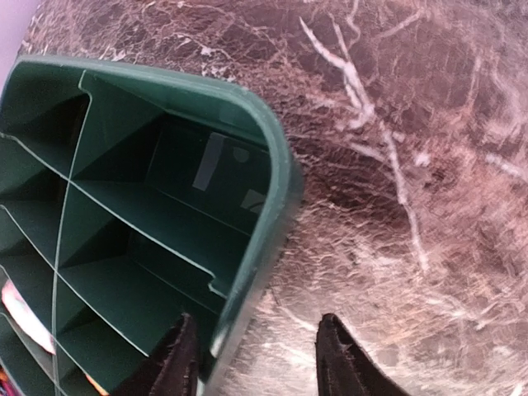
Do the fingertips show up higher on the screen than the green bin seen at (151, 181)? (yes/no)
no

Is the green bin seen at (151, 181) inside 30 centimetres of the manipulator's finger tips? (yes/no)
yes

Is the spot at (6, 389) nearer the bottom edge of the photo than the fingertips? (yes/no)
yes

